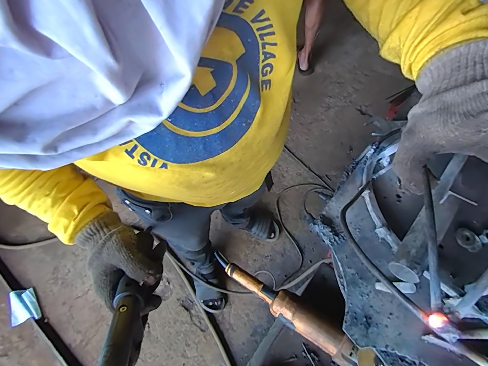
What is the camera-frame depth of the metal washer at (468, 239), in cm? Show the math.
Edges: (456, 229), (479, 250)
True size across the view: about 4.1 cm
Size in pixels = sqrt((479 - 456)^2 + (250 - 229)^2) = 31 px
Focal length: about 260 px
Distance = focal length * true size / size in pixels = 260 * 4.1 / 31 = 34.4 cm
